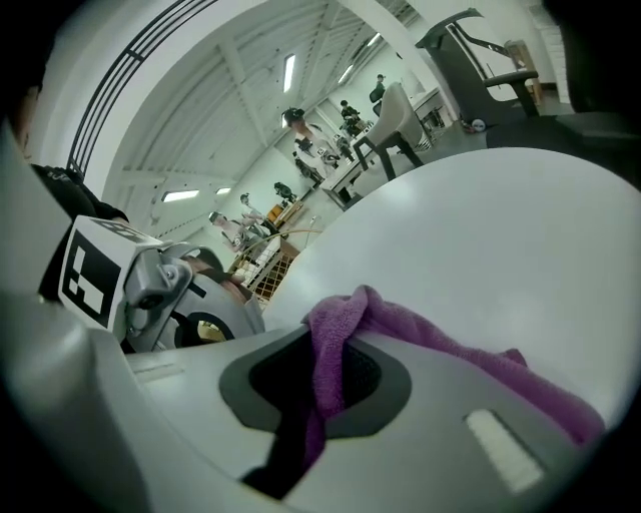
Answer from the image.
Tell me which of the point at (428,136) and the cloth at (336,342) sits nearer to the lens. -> The cloth at (336,342).
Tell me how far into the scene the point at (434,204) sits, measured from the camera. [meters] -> About 0.125 meters.
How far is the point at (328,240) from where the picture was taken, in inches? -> About 10.1 inches.
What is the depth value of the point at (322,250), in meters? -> About 0.253 meters.
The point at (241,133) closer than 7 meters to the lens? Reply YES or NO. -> YES.
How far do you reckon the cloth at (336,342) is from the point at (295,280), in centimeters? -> About 19.2 centimeters.
